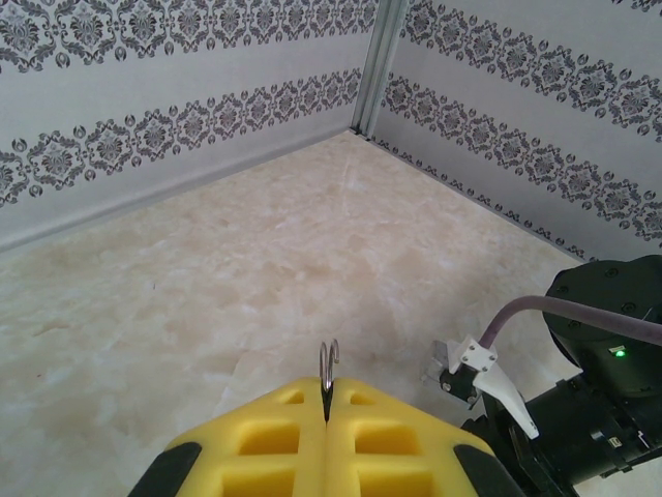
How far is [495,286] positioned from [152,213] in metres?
0.456

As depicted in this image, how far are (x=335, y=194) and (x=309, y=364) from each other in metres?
0.306

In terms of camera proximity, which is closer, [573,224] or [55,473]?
[55,473]

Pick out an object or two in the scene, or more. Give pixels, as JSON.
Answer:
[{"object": "keyring", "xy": [328, 362]}]

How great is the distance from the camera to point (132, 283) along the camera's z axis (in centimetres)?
43.4

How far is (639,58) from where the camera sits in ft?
1.771

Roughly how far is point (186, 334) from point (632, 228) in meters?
0.664

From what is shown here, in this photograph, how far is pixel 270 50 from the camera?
595 millimetres

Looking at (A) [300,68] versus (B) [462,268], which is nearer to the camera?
(B) [462,268]

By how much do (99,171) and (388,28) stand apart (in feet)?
1.817

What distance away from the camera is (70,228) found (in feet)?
1.586

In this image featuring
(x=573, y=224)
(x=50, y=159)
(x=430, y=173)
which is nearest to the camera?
(x=50, y=159)

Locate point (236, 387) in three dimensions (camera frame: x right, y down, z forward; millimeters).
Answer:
(-79, 123, 367)

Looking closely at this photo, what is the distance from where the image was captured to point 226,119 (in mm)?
603

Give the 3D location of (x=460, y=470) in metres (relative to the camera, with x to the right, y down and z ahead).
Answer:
(0.019, 0.031, 0.057)

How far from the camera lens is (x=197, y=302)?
1.410 ft

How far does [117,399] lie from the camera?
0.341 metres

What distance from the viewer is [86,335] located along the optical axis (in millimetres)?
378
